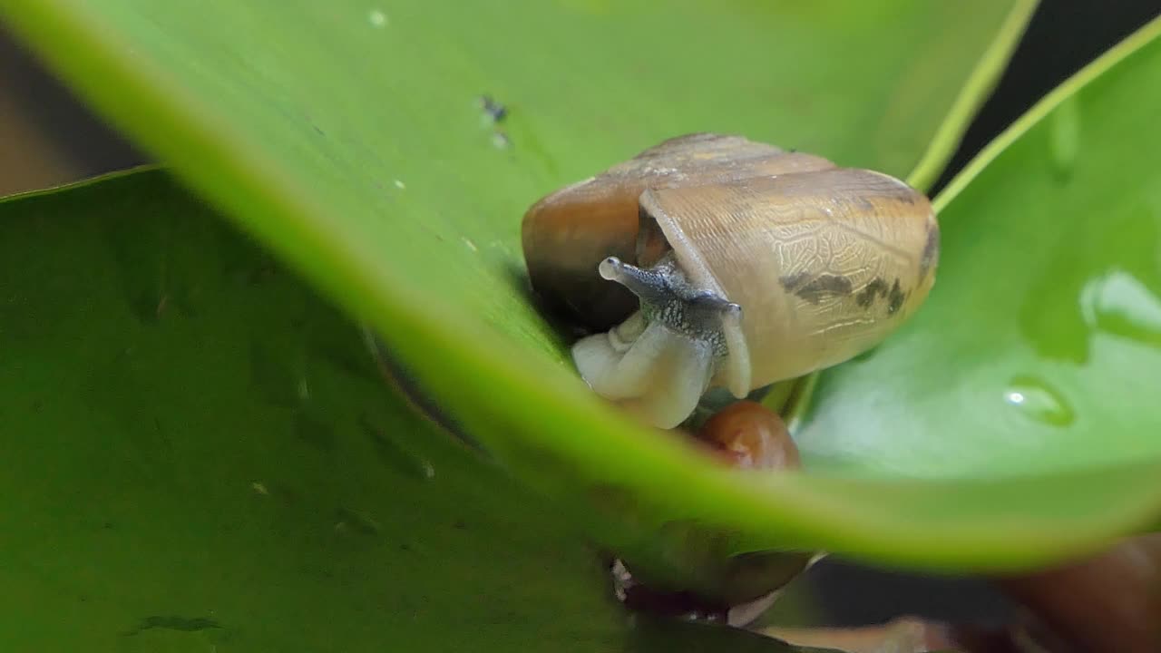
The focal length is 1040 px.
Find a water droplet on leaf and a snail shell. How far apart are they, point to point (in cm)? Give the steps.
Water droplet on leaf: at (1039, 401), depth ≈ 4.2 cm
Snail shell: at (728, 267), depth ≈ 4.1 cm
Gap across the image ≈ 1.4 cm
Depth gap = 4.2 - 4.1 = 0.1 cm
Total distance = √(gap across the image² + depth gap²) = √(1.4² + 0.1²) = 1.4 cm
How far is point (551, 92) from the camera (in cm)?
4.4
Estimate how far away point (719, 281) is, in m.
0.041
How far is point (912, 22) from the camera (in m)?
0.050
